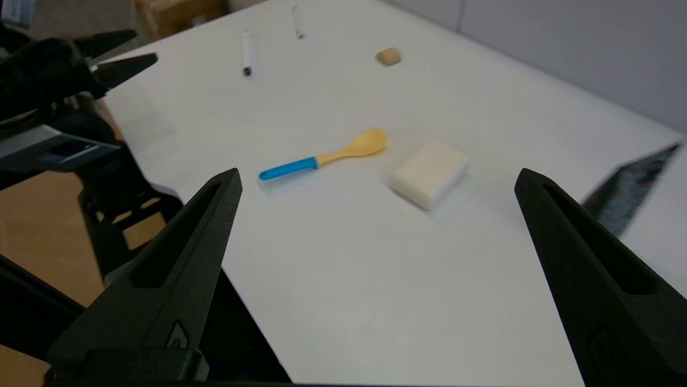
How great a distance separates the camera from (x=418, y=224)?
41.8 centimetres

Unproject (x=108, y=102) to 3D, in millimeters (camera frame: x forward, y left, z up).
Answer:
(617, 408, 157)

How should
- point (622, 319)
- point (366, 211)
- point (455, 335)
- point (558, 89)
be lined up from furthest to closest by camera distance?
point (558, 89)
point (366, 211)
point (455, 335)
point (622, 319)

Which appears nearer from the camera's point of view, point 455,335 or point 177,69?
point 455,335

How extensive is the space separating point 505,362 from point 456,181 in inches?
8.48

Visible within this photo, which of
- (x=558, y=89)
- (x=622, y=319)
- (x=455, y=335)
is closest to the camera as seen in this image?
(x=622, y=319)

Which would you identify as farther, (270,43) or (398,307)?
(270,43)

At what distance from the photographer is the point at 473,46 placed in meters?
0.662

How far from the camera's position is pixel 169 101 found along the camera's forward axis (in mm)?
604

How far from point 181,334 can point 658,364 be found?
96 millimetres

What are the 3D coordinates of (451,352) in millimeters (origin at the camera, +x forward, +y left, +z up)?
(328, -100, -147)

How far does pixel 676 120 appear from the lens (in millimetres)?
480

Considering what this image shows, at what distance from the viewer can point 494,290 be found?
362 mm

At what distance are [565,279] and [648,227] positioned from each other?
1.362ft

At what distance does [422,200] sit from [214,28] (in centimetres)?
62.7

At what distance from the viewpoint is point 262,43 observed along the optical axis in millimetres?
711

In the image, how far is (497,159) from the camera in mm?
475

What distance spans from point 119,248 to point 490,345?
481mm

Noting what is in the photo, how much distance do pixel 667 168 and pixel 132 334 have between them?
0.594 m

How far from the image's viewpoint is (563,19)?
1.747 ft

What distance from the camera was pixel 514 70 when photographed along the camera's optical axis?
0.604 metres

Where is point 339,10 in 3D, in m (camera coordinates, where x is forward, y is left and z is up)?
(0.791, 0.008, 0.407)

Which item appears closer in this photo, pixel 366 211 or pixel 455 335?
pixel 455 335
